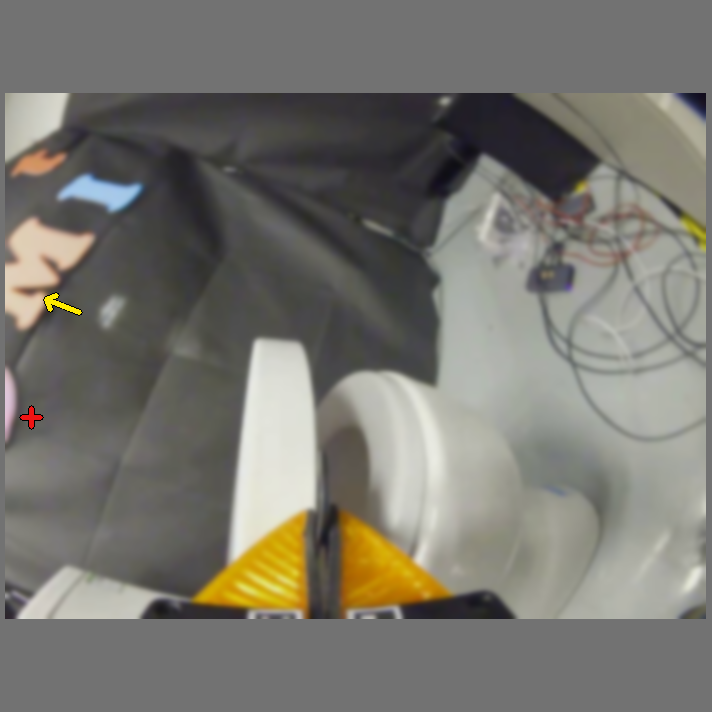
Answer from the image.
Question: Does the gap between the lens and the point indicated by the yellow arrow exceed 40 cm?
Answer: Yep

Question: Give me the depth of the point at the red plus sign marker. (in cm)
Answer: 49.2

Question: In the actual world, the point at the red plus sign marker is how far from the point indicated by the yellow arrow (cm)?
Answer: 34.6

